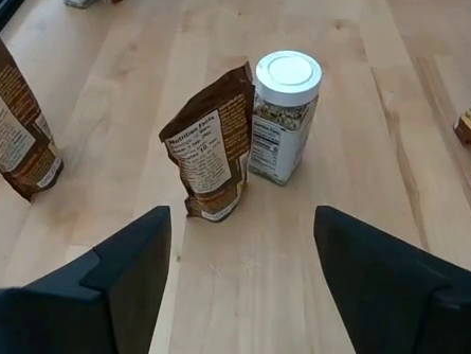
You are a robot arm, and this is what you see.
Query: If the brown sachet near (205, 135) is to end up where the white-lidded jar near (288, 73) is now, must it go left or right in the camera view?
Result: Right
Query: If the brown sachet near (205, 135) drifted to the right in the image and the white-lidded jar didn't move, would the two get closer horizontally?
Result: Yes
